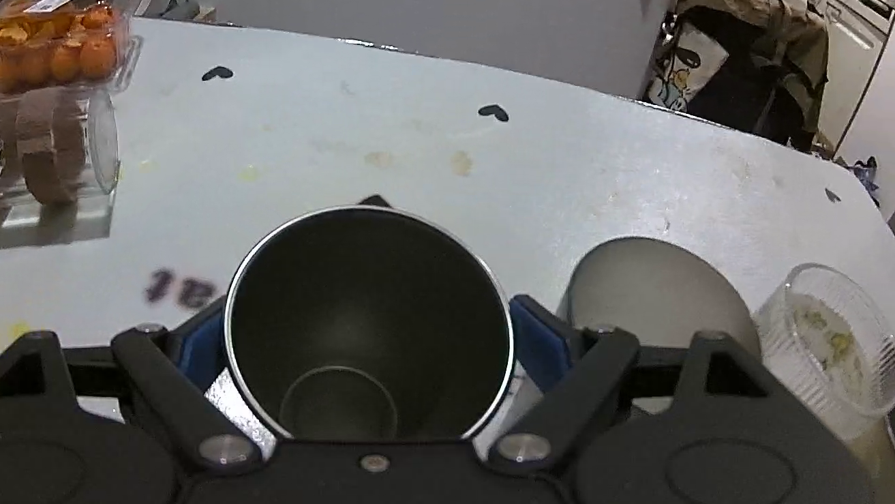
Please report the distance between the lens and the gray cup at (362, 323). 6.3 in
